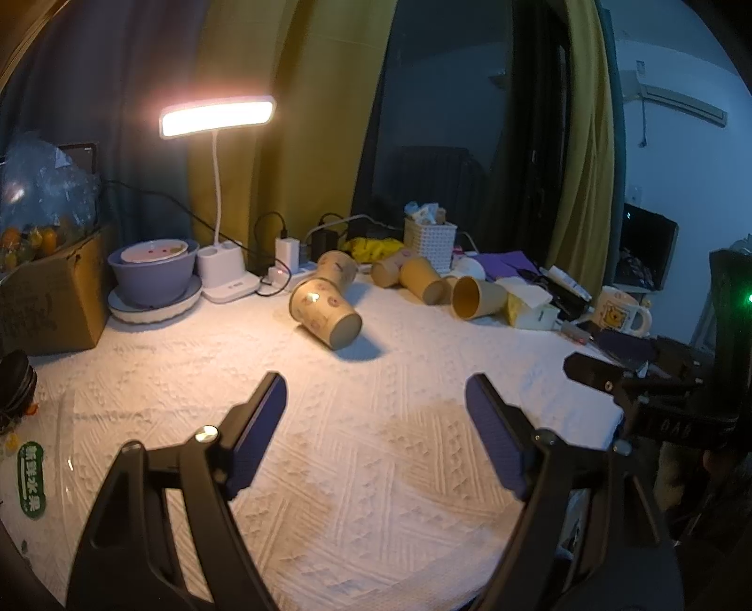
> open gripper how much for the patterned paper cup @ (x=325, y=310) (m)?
Edge to edge, the patterned paper cup @ (x=325, y=310) spans 0.061 meters.
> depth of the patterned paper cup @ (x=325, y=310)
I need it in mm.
The estimated depth of the patterned paper cup @ (x=325, y=310) from the camera is 344 millimeters.
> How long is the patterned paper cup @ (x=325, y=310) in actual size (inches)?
Lengthwise, the patterned paper cup @ (x=325, y=310) comes in at around 3.9 inches.
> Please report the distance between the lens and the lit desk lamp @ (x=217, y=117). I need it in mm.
Relative to the camera, the lit desk lamp @ (x=217, y=117) sits at a depth of 265 millimeters.
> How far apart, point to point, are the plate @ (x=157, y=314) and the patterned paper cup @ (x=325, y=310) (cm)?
Going straight from the plate @ (x=157, y=314) to the patterned paper cup @ (x=325, y=310) covers 25.2 centimeters.
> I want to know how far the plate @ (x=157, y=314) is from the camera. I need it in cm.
From the lens, the plate @ (x=157, y=314) is about 32.8 centimeters away.
